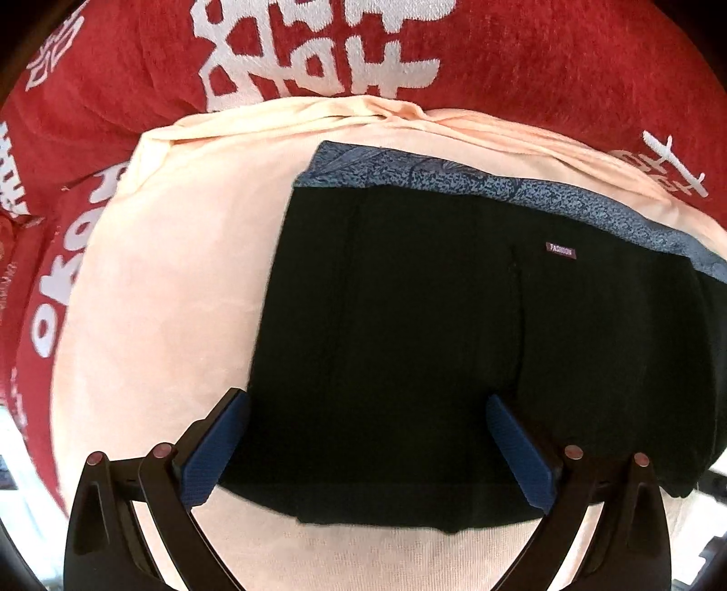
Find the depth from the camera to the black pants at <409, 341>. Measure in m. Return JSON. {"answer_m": 0.12}
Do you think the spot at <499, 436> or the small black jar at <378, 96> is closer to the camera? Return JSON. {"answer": null}
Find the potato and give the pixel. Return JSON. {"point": null}
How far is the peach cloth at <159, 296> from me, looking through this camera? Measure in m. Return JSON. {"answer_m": 0.13}
